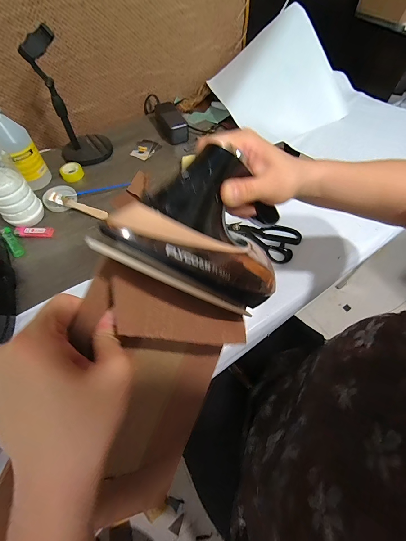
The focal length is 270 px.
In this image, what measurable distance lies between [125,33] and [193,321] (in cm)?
78.3

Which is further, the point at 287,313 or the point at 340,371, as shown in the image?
the point at 287,313

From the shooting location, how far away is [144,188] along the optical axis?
64.2 cm

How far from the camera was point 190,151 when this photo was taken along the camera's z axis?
717 millimetres

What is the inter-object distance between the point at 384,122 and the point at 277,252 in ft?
1.918

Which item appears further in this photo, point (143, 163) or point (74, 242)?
point (143, 163)

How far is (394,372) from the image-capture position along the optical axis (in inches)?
8.94

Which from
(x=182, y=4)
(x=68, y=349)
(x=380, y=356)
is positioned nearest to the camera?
(x=68, y=349)

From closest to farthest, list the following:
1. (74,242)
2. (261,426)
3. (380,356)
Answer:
(380,356) → (261,426) → (74,242)

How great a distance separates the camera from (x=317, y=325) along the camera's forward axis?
1.231m

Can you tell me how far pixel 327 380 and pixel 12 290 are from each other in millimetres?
525

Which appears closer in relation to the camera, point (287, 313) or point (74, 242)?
point (287, 313)

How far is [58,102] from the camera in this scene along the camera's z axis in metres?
0.597

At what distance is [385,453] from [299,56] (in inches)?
36.62

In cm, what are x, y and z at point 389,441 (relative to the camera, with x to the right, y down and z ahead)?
(13.6, 12.5, 19.6)

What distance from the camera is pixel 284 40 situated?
2.422 feet

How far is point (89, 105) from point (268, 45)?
53.1 centimetres

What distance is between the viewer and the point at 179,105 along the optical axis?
0.829 metres

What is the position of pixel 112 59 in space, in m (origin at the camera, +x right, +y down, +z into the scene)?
(-0.234, -0.547, 0.691)

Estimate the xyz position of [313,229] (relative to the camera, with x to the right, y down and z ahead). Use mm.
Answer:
(233, -87, 562)

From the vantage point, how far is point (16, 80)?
62.4 centimetres

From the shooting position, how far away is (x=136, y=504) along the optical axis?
27.0cm

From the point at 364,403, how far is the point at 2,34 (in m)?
0.888
